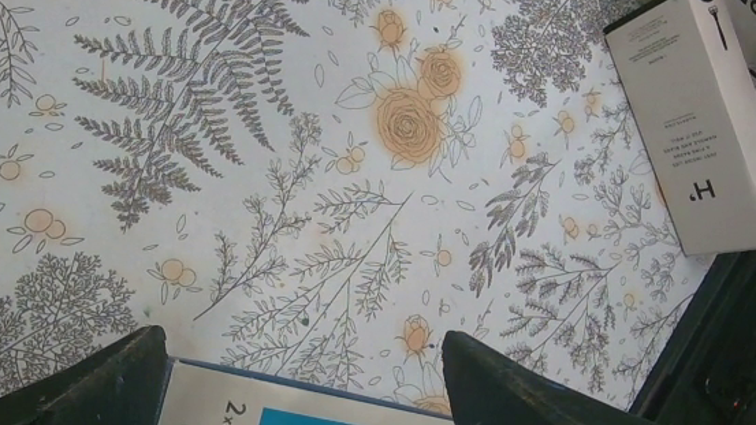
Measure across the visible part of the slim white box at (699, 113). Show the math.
Actual size ≈ 16.3 cm
Edges: (659, 3), (748, 247)
Size in the image = √((748 − 659)² + (247 − 3)²) = 260 px
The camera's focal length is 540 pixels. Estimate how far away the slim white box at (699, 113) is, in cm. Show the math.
Depth = focal length × actual size / size in the image = 540 × 16.3 / 260 = 33.9 cm
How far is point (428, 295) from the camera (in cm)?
29.7
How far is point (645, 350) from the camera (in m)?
0.357
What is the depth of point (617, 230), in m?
0.355
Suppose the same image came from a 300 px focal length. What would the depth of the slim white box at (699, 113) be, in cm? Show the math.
Depth = focal length × actual size / size in the image = 300 × 16.3 / 260 = 18.8 cm
